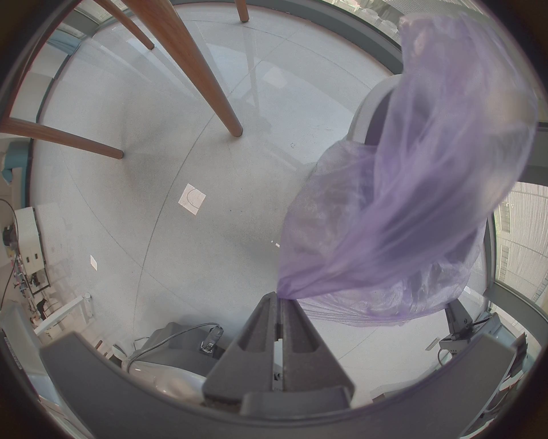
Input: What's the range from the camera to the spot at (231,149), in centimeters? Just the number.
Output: 30.6
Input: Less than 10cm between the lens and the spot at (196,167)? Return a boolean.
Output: false
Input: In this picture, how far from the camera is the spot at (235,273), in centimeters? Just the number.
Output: 35.6
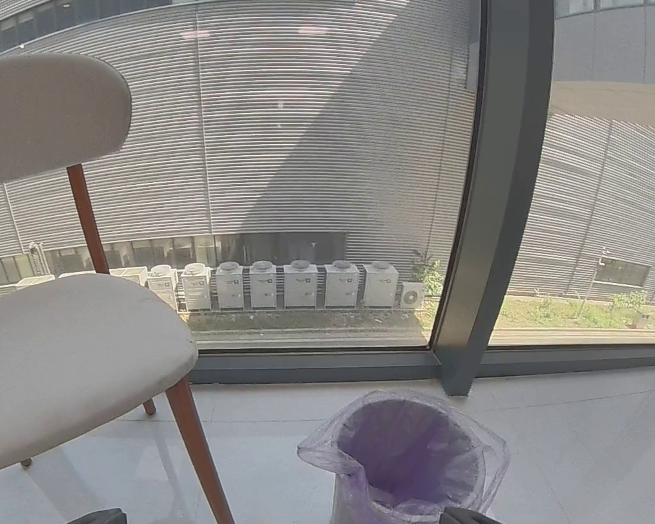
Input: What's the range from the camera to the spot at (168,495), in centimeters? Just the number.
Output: 50.0
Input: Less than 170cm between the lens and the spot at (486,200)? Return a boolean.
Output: true
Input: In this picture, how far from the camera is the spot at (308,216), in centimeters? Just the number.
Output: 72.4
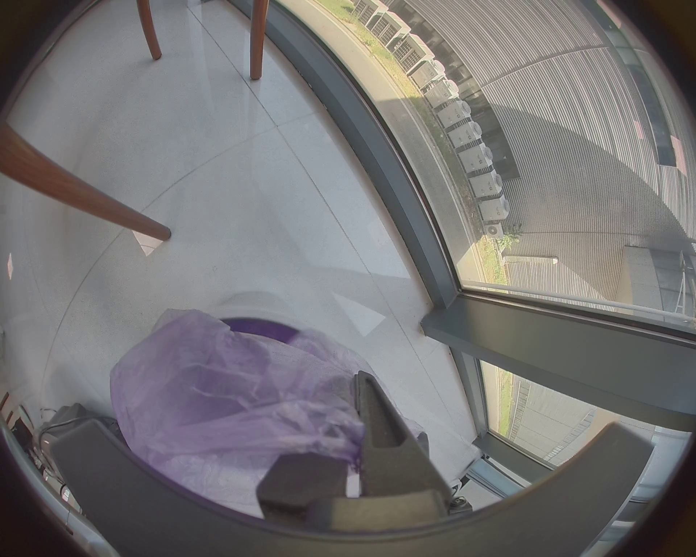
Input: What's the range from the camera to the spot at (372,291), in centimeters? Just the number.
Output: 46.7
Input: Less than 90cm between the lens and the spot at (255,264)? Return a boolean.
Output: true
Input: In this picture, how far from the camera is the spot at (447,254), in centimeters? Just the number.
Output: 49.4
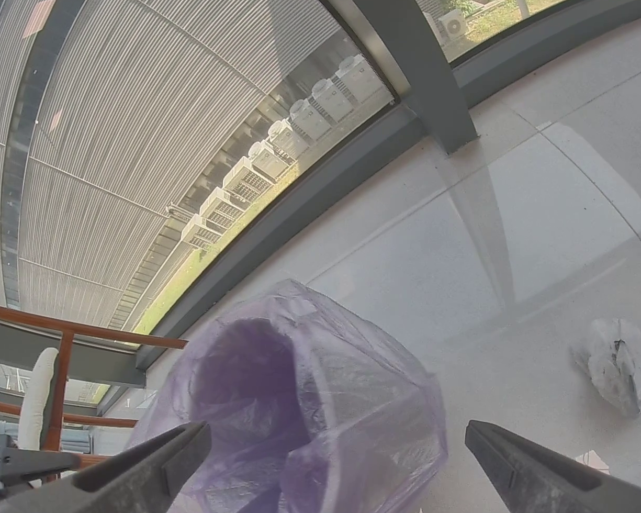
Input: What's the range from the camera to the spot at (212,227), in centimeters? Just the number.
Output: 68.6
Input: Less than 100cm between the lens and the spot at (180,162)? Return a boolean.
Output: true
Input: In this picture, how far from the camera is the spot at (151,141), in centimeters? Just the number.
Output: 48.7
